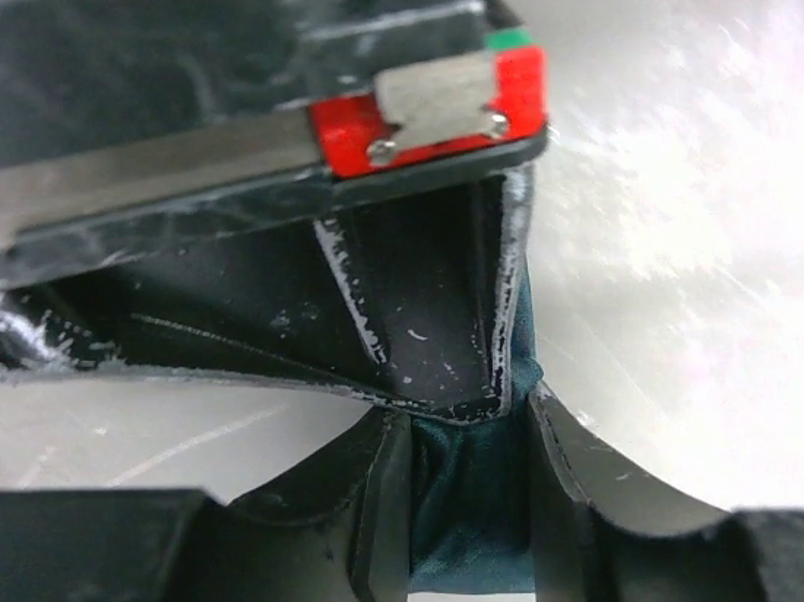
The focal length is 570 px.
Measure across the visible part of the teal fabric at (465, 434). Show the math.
Actual size ≈ 2.0 cm
Endpoints: (413, 432), (526, 437)
Size in the image = √((526 − 413)² + (437 − 432)²) = 113 px
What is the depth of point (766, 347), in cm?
14.4
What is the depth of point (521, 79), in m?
0.05
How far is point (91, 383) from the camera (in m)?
0.16
